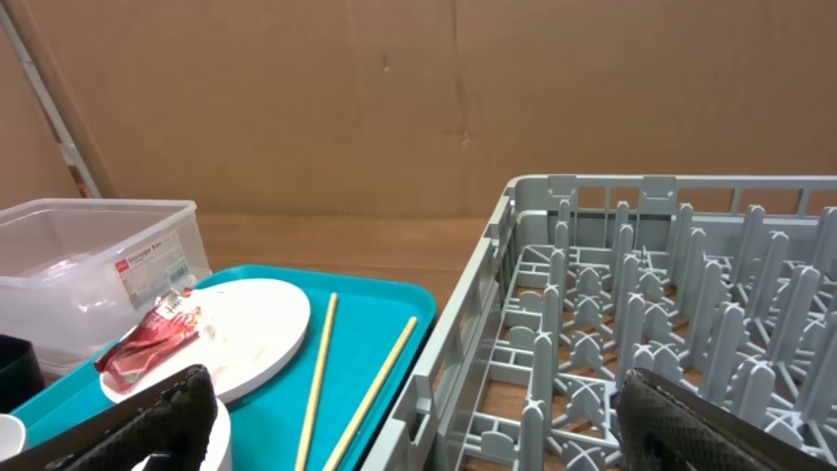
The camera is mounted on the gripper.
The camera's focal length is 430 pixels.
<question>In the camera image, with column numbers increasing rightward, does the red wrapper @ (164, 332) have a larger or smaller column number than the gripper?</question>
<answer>smaller</answer>
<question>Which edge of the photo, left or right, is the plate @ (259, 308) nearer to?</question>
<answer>left</answer>
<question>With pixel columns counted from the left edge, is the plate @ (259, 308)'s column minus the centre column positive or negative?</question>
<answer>negative</answer>
